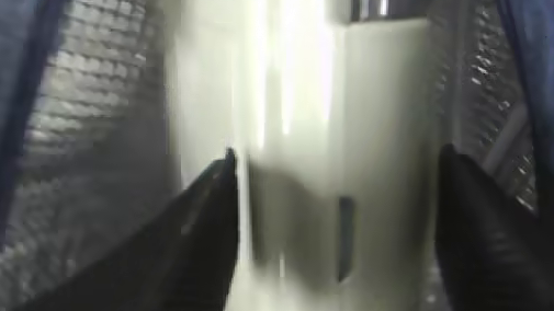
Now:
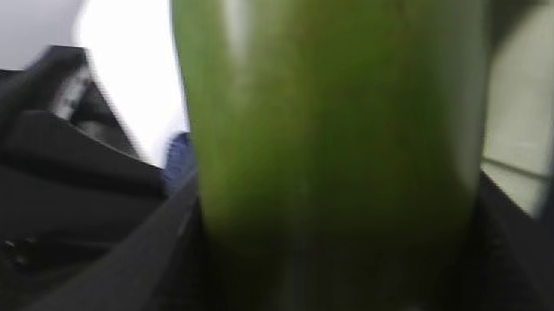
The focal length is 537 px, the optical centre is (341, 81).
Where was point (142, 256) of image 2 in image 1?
on the gripper
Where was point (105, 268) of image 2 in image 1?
on the gripper
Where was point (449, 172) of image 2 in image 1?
on the gripper
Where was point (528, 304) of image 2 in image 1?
on the gripper
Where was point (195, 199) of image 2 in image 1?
on the gripper
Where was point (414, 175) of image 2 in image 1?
moved
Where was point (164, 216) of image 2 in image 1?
on the gripper
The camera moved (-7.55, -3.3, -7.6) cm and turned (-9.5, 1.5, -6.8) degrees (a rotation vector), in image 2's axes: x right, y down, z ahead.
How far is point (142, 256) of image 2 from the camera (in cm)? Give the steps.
Match in image 1: it moves with the camera, so can't triangulate
Depth ≈ 8.0 cm
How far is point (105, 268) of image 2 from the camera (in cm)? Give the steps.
Match in image 1: it moves with the camera, so can't triangulate
Depth ≈ 7.7 cm
